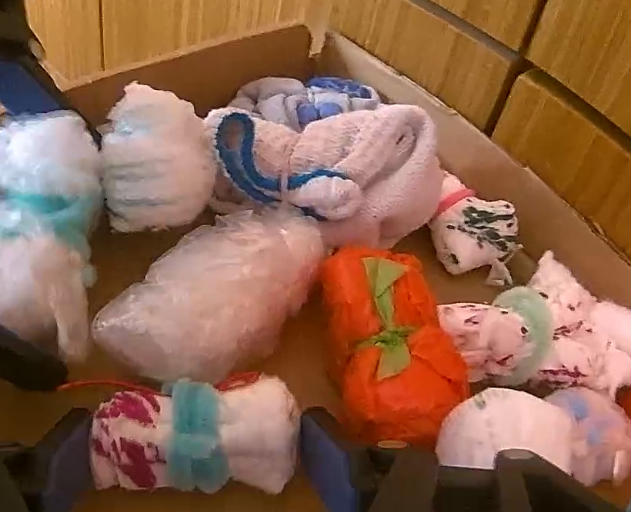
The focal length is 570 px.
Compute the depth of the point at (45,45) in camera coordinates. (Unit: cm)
53.8 centimeters

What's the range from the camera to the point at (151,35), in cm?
38.5 centimeters

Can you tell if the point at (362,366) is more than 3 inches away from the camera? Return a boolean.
True

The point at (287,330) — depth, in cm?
19.0 centimeters

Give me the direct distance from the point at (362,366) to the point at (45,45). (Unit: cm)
54.6 centimeters

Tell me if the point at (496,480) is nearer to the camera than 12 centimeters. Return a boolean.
True

